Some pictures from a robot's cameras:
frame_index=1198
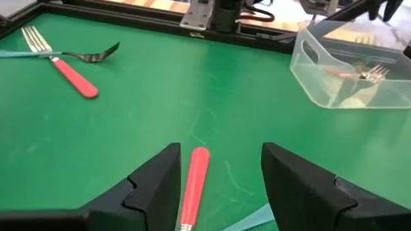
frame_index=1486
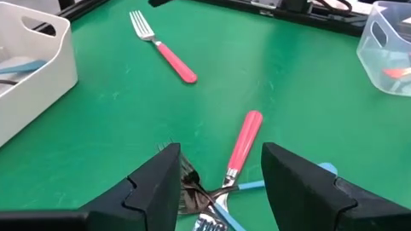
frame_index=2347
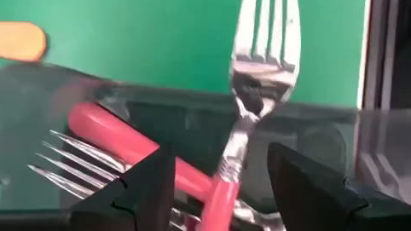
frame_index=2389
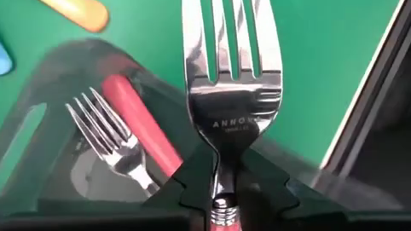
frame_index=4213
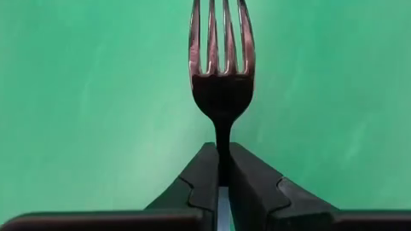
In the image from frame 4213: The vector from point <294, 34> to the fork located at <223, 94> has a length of 4 in.
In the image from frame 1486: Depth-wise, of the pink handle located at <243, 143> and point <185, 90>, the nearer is the pink handle located at <243, 143>.
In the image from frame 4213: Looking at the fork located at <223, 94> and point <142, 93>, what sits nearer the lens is the fork located at <223, 94>.
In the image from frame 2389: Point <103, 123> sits 7 in from the camera.
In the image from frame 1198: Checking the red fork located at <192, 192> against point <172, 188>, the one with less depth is point <172, 188>.
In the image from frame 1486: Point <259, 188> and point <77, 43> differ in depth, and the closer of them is point <259, 188>.
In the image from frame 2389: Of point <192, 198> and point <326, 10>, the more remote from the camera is point <326, 10>.
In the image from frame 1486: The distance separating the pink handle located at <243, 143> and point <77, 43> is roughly 13 in.
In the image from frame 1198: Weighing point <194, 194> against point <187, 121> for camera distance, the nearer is point <194, 194>.
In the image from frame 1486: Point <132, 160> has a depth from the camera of 11 in.
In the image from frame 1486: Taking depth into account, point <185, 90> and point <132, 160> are 5 in apart.
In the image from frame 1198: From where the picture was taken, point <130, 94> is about 15 in away.
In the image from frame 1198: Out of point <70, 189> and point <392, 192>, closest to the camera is point <70, 189>.
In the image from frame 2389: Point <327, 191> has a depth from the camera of 9 in.
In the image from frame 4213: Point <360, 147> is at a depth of 6 in.
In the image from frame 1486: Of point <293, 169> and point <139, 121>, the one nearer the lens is point <293, 169>.
